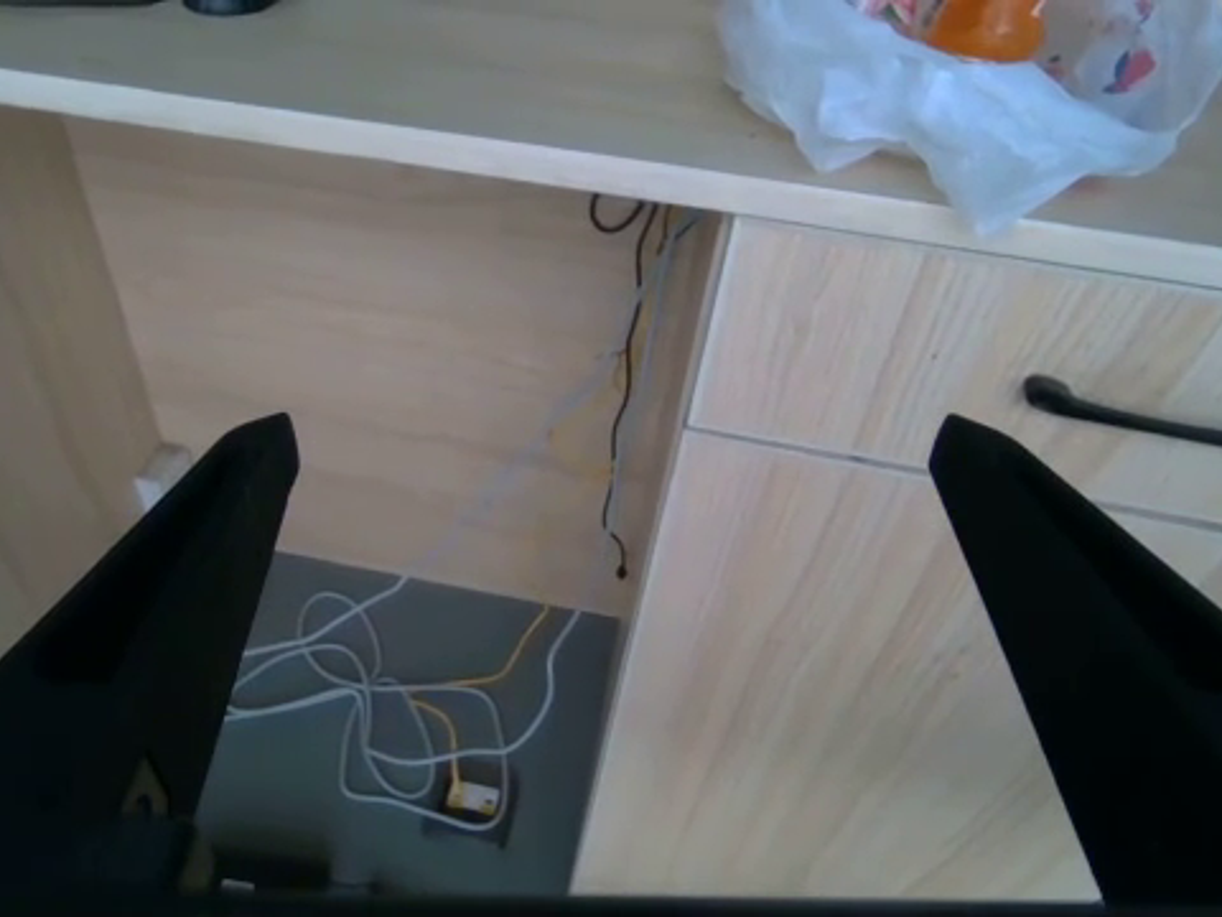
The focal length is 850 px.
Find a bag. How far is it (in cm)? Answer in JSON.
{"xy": [1014, 128], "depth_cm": 35.7}
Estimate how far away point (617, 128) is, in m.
0.425
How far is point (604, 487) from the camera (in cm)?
120.7
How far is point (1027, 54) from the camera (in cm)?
51.1
